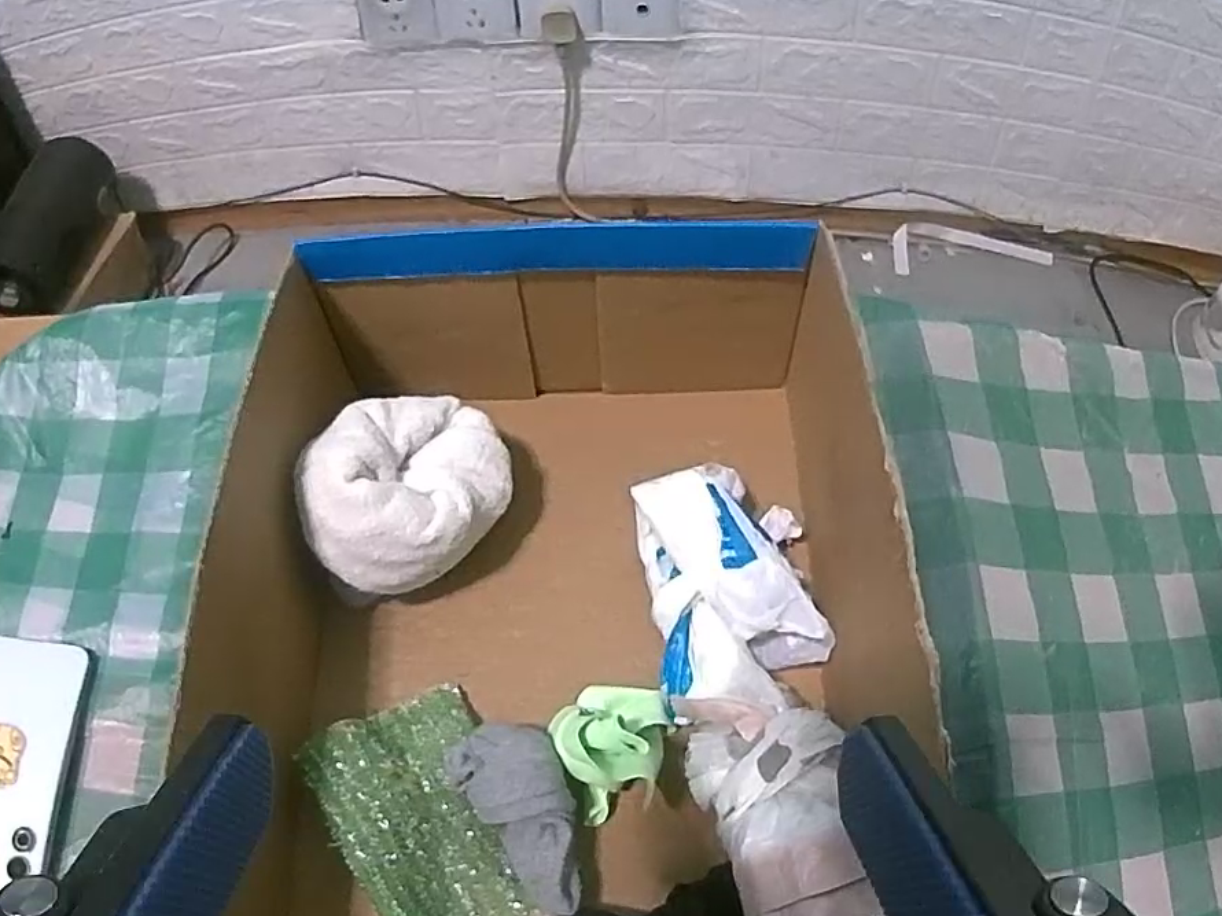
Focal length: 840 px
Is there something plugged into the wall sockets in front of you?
Yes, a plug with a cable.
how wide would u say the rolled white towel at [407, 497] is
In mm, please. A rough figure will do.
94
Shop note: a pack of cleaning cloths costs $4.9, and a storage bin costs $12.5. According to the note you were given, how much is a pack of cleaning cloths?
$4.9
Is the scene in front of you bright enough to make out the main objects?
Yes, the scene is evenly lit and the main objects are easy to make out.
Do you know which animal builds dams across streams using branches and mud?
Beavers build dams across streams using branches and mud.
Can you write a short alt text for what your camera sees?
A robot gripper reaches over a cardboard box holding assorted cloths and plastic bags.
